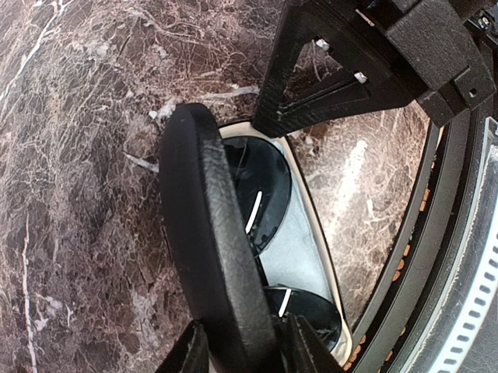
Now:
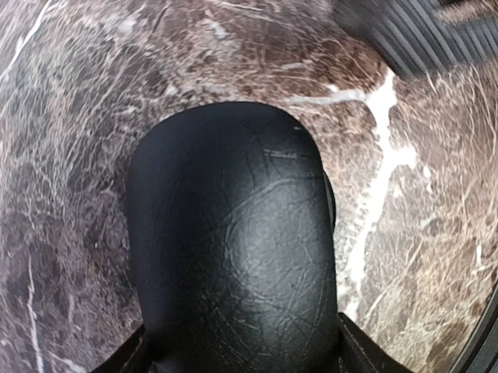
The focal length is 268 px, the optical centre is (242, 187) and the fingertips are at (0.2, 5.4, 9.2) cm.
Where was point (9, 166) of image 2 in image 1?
[16, 149]
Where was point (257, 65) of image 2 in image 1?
[185, 75]
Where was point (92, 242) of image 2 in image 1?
[74, 197]
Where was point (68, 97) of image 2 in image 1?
[62, 99]
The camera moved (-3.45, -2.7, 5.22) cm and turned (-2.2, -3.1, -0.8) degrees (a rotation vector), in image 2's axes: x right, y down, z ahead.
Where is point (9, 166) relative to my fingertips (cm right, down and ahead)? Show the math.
Match in image 1: (16, 149)
Lens distortion: too large to triangulate
Depth by eye ~ 11.7 cm
Right of the camera ~ -13.9 cm
Down from the camera ~ -1.2 cm
From the fingertips = (right, down, depth) - fingertips = (-13.9, -1.2, 11.7) - (0.2, 5.4, 9.2) = (-14.1, -6.6, 2.5) cm
Would closing now pinch that exact spot? no
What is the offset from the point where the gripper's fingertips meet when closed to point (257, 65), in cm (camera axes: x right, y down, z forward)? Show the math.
Match in image 1: (185, 75)
Lens distortion: too large to triangulate
Depth by eye ~ 10.9 cm
Right of the camera ~ 0.7 cm
Down from the camera ~ -5.4 cm
From the fingertips = (right, down, depth) - fingertips = (0.7, -5.4, 10.9) - (0.2, 5.4, 9.2) = (0.5, -10.8, 1.7) cm
Would closing now pinch that exact spot? no
